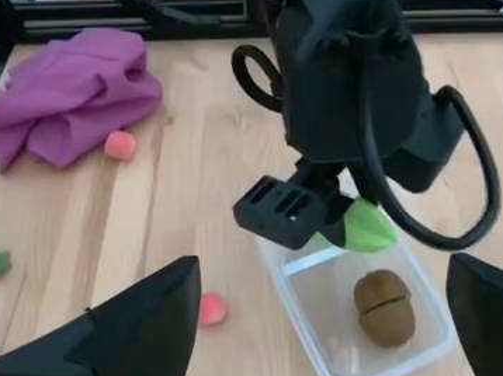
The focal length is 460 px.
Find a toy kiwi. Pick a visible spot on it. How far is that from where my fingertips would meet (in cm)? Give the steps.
Where the fingertips would meet: at (322, 273), depth ≈ 10.9 cm
Toy kiwi: at (381, 291), depth ≈ 38.5 cm
Forward = object depth - fingertip depth = 38.5 - 10.9 = 27.6 cm
Right of the fingertips ≈ 7.7 cm
Down from the fingertips ≈ 6.2 cm
Straight-line distance = √(forward² + right² + down²) = √(27.6² + 7.7² + 6.2²) = 29.3 cm
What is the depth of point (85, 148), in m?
0.51
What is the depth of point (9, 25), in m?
0.61
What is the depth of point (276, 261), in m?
0.45
